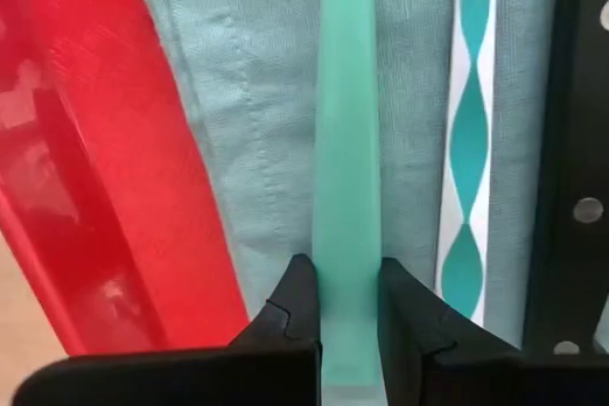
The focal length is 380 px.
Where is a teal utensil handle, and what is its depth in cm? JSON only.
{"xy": [347, 175], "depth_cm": 9.5}
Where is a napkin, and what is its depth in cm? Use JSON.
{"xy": [263, 139], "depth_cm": 10.3}
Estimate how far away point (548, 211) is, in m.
0.097
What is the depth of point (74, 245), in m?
0.118
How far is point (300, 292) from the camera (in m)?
0.082
